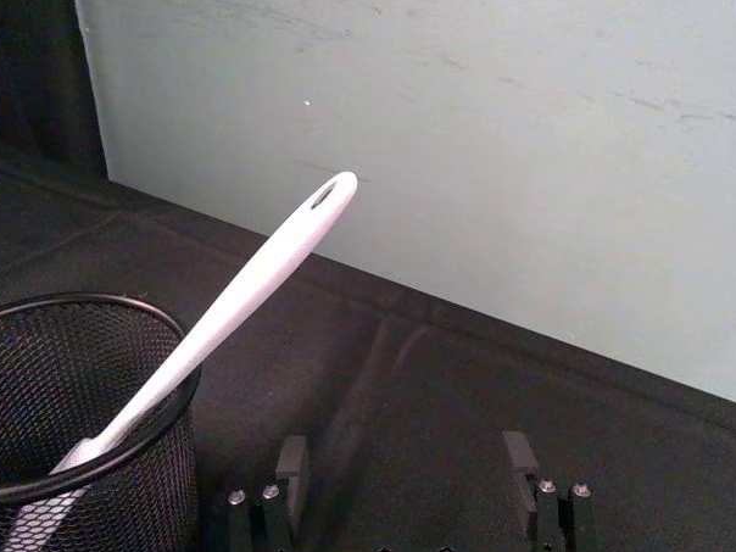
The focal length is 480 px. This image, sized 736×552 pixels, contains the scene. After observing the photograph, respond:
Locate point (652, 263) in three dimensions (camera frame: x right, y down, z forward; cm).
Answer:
(36.7, -1.6, 61.2)

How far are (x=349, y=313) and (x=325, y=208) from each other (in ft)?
0.761

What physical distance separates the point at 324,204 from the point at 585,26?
51.4cm

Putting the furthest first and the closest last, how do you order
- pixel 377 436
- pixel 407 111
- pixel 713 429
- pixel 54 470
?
pixel 407 111, pixel 713 429, pixel 377 436, pixel 54 470

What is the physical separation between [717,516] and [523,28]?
0.493 meters

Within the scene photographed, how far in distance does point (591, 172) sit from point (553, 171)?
44 mm

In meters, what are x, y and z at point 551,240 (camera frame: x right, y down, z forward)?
(0.250, -0.048, 0.652)

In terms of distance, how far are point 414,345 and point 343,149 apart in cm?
44.4

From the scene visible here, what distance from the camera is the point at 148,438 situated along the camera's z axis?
14.2 centimetres

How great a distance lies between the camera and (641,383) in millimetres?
328

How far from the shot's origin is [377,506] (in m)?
0.247

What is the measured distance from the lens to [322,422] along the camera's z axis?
0.924 ft

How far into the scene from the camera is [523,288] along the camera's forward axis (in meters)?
0.708

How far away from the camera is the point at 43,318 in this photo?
0.613 ft

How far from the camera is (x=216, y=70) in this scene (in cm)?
72.5

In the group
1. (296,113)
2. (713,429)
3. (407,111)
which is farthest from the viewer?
(296,113)

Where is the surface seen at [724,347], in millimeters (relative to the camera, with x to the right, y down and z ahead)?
(476, 96, 632)

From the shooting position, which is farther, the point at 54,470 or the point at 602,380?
the point at 602,380

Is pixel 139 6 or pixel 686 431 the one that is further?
pixel 139 6

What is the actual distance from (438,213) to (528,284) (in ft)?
0.551

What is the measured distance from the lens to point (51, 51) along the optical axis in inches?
29.65

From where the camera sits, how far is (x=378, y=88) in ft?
2.095

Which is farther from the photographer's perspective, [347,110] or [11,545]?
[347,110]
